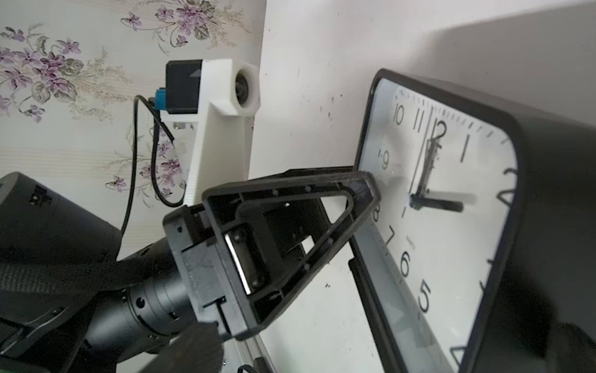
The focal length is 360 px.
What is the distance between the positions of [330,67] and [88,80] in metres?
0.409

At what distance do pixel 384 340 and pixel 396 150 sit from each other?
0.247ft

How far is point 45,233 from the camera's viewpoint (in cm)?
21.1

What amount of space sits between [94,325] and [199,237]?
0.340ft

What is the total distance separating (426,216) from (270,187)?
77 millimetres

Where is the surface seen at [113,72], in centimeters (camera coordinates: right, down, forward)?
(-26.9, -16.4, 59.4)

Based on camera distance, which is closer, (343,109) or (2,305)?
(2,305)

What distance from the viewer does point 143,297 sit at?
233mm

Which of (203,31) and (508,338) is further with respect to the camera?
(203,31)

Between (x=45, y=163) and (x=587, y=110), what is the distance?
66.4 cm

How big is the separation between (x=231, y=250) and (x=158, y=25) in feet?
1.738

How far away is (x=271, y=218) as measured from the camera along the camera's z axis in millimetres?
201

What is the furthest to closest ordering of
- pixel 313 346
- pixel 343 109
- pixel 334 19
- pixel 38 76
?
pixel 38 76, pixel 313 346, pixel 334 19, pixel 343 109

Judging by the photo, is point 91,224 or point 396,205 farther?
point 91,224

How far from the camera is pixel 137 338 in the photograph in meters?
0.244

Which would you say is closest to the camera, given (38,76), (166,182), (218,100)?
(218,100)

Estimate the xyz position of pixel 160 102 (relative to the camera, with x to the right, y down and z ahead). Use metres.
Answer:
(-0.076, -0.047, 0.226)

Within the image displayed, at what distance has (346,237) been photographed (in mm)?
173

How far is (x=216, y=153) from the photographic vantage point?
21.1 cm

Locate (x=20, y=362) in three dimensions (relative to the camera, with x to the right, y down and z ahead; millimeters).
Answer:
(-137, 82, 232)

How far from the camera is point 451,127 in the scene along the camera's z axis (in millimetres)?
113

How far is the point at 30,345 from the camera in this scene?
23.4cm

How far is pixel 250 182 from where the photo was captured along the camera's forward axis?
0.178 meters
